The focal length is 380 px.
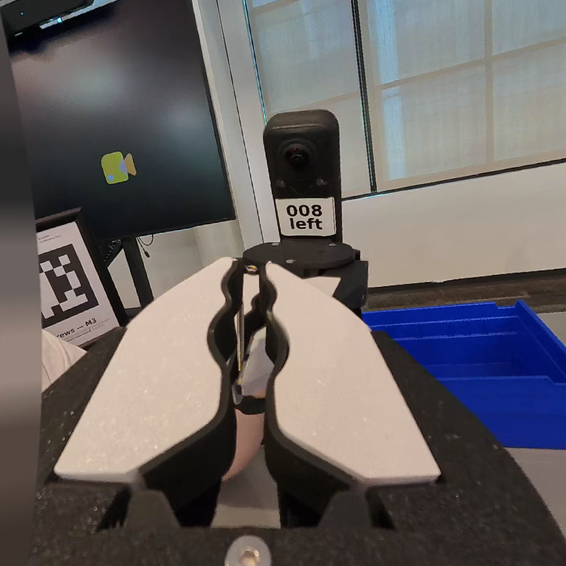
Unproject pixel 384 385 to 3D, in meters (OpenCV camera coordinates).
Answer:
(0.020, 0.022, 0.081)

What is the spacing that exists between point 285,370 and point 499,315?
2.054ft

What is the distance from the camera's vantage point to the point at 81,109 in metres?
1.695

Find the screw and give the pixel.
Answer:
(242, 329)

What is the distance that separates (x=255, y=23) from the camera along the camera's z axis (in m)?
2.757

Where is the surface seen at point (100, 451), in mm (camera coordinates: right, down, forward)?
(-32, 29, 62)

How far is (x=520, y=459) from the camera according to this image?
446 millimetres

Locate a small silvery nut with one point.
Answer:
(252, 269)

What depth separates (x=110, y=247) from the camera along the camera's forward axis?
77.36 inches

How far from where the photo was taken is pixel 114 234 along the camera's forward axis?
1.877 m

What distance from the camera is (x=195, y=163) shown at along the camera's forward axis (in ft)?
5.624

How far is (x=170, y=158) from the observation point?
5.640 feet

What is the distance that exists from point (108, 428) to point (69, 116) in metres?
2.070

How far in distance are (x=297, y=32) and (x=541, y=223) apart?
6.904 ft

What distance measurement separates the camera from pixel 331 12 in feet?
8.733

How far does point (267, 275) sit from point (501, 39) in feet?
10.353
